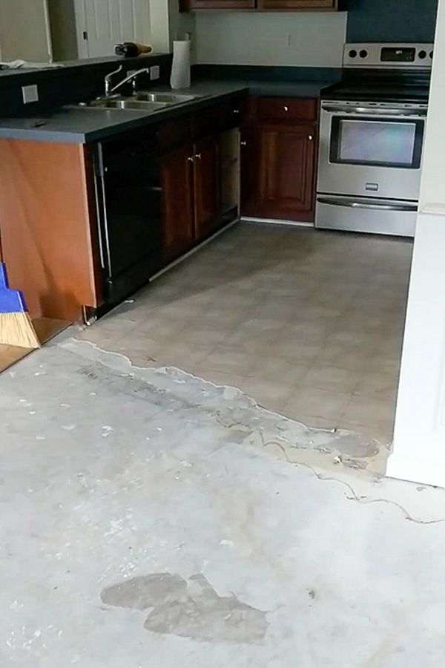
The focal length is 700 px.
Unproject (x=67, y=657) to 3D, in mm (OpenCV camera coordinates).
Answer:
(-354, 739, 1605)

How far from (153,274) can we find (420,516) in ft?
7.12

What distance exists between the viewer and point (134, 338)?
3.16 metres

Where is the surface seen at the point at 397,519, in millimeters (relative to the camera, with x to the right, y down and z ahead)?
(507, 537, 2027)

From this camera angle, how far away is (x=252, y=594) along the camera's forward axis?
1776 millimetres

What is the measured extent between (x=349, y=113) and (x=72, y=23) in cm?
347

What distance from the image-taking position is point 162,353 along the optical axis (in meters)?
3.03

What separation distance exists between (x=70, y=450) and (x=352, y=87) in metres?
3.40

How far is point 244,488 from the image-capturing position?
2182 mm

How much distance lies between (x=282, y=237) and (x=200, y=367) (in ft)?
6.40

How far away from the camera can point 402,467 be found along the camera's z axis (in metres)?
2.20

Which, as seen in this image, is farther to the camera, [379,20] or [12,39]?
[12,39]

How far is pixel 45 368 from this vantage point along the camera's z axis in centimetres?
292

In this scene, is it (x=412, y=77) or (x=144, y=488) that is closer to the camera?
(x=144, y=488)

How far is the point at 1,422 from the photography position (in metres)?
2.53

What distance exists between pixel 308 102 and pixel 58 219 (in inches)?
81.1

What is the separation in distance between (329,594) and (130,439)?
3.05 feet

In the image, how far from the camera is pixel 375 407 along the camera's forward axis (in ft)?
8.61

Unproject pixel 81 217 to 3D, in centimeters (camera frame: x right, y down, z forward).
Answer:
(-63, -51, 311)

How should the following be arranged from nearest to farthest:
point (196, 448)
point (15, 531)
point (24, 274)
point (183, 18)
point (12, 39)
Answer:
point (15, 531)
point (196, 448)
point (24, 274)
point (183, 18)
point (12, 39)

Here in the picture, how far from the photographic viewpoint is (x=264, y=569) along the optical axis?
186 cm

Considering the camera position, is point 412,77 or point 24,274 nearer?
point 24,274

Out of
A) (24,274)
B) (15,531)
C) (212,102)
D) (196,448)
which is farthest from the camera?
(212,102)
